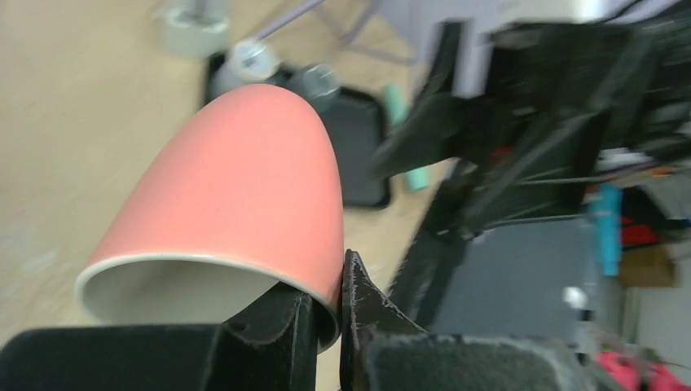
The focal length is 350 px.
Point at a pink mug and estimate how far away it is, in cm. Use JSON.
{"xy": [226, 227], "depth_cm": 9.1}
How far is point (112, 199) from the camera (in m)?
0.452
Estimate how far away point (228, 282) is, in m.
0.149
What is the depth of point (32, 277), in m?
0.393
